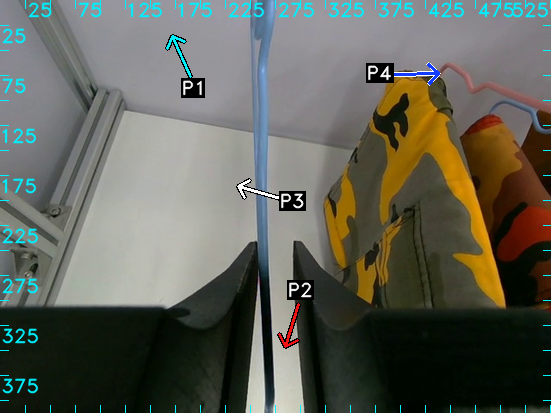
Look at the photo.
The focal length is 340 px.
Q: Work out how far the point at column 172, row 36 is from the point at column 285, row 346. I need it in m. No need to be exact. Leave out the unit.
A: 0.47
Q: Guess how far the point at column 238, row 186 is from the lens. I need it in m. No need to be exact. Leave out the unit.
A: 0.58
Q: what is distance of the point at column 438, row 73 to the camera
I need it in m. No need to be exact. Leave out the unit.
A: 0.43
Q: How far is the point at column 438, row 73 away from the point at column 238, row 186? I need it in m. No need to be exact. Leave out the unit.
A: 0.34
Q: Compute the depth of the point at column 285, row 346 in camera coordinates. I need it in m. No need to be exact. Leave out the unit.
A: 0.47
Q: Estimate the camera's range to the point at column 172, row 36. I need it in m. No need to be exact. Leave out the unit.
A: 0.49
